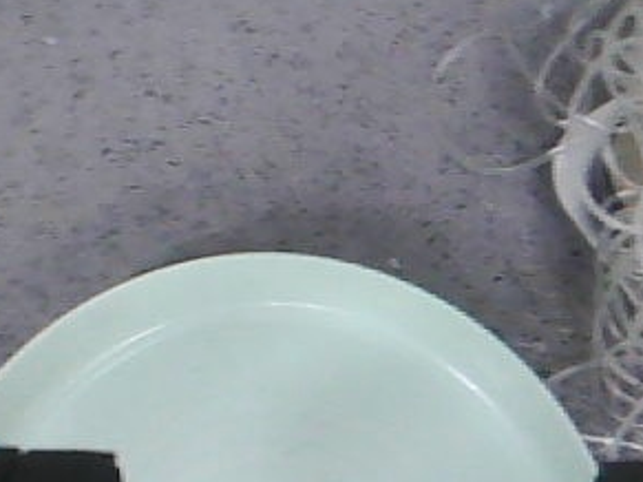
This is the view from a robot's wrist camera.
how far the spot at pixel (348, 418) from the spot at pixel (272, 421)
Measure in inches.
Just about 0.8 inches.

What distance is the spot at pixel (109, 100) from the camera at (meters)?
That's 0.322 meters.

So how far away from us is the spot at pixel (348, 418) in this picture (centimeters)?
29.2 centimeters.

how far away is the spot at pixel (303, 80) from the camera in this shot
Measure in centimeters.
Depth: 32.4 centimeters.

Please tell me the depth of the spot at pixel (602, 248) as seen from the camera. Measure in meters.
Somewhere near 0.299 meters.

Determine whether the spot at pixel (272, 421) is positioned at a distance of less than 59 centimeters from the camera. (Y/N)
Y

